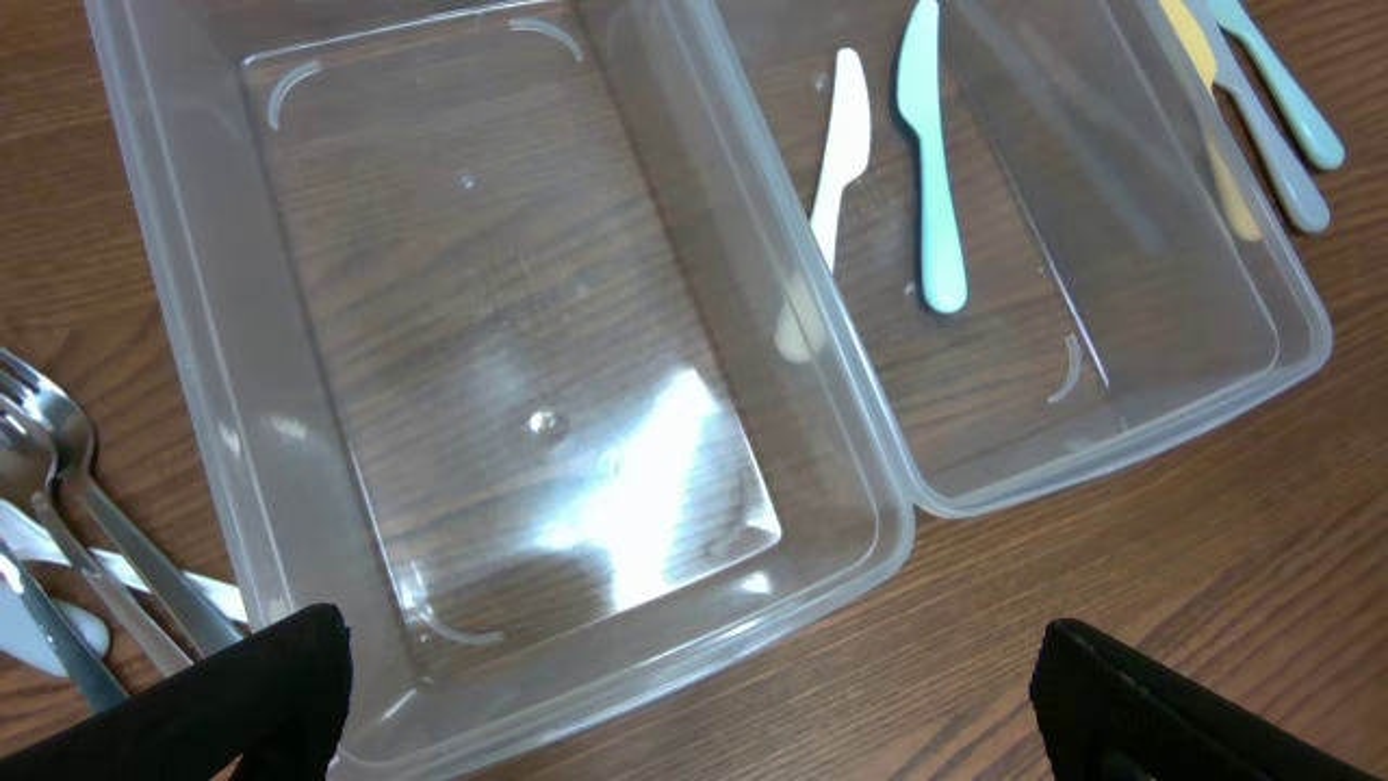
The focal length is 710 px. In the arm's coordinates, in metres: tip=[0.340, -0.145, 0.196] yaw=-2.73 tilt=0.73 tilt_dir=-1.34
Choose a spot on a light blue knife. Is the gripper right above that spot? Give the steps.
Light blue knife: at (918, 72)
Going straight down, the gripper lands at: (614, 596)
Gap right in the image ~ 0.146 m
Gap up in the image ~ 0.265 m
Image right, in the arm's axes = (cos(yaw), sin(yaw)) = (cos(-2.73), sin(-2.73)) = (-0.916, -0.400)
Image up, in the arm's axes = (-sin(yaw), cos(yaw)) = (0.400, -0.916)
Move = gap right * image right + gap up * image up = 0.146 * (-0.916, -0.400) + 0.265 * (0.400, -0.916) = (-0.028, -0.301) m
Target = tip + move = (0.340, -0.145) + (-0.028, -0.301) = (0.312, -0.446) m
Length of the move = sqrt((-0.028)**2 + (-0.301)**2) = 0.302 m
Lined up (within 0.02 m)? 0.302 >= 0.02, so no
